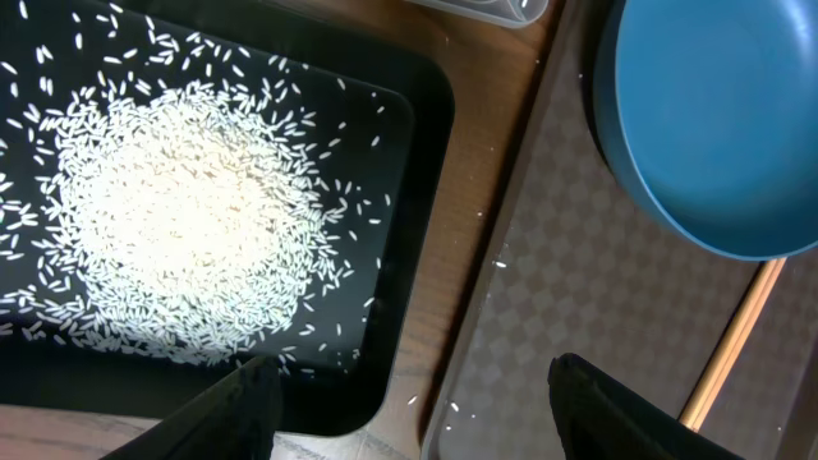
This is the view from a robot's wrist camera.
is the black tray near (60,377) left of the jaws
(yes/no) -> Yes.
Still short of the black tray near (60,377) after the jaws advance 4 centimeters straight ahead? (yes/no) -> Yes.
Up or down in my own frame, to aim at the black tray near (60,377)? Answer in a sentence. -> Aiming the end effector at the black tray near (60,377) requires, in the camera image, a move down.
